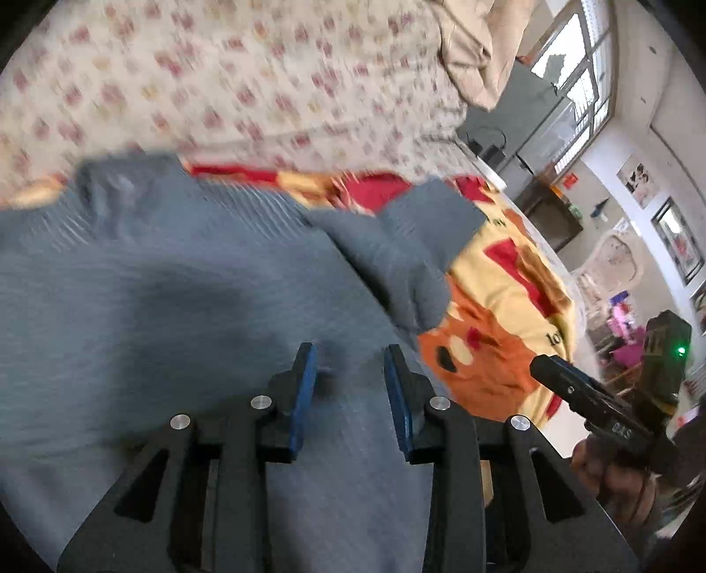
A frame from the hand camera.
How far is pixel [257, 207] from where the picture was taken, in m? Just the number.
0.271
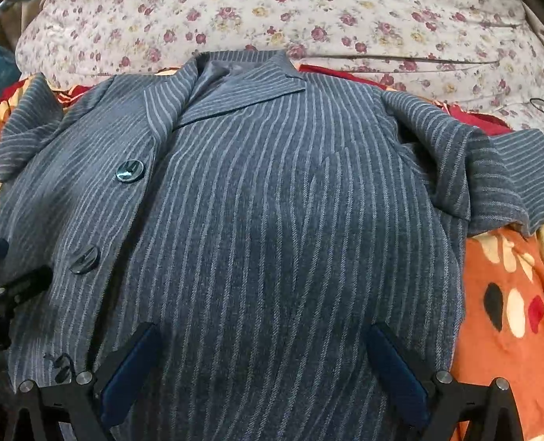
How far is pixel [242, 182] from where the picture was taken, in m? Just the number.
0.141
